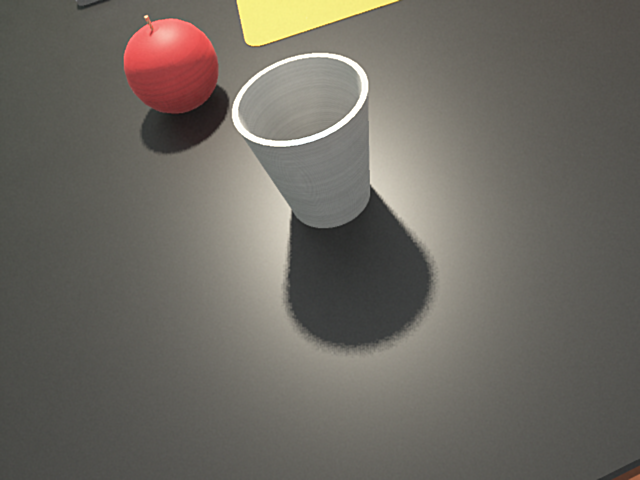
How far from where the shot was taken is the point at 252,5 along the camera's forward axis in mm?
505

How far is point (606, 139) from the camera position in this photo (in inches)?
12.46

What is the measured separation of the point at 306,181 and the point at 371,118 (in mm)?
115

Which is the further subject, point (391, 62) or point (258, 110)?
point (391, 62)

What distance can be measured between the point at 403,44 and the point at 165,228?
229mm

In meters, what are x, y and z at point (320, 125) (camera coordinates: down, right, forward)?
(-0.070, 0.000, 0.328)

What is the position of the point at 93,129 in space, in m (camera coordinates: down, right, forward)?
(-0.091, -0.187, 0.443)

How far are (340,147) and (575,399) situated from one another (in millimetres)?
157

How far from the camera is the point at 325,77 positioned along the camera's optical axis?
303 millimetres

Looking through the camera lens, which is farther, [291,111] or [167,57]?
[167,57]

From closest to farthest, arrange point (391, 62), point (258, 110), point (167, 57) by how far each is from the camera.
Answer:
1. point (258, 110)
2. point (167, 57)
3. point (391, 62)

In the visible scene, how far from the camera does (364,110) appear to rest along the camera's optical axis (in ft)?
0.881

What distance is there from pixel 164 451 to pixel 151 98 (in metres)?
0.250

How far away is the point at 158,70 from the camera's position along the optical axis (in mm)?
379

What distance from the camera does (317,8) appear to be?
1.560ft

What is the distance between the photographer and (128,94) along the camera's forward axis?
0.463 m

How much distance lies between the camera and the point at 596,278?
26.6cm

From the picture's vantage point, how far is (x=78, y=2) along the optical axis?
0.584 m

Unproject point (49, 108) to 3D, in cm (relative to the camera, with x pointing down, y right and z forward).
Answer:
(-11.7, -24.1, 47.9)

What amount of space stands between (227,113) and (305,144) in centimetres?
17.9

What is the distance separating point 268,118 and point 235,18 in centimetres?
23.8

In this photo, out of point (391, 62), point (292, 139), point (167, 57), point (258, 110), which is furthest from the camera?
point (391, 62)

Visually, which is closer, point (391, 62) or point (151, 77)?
point (151, 77)
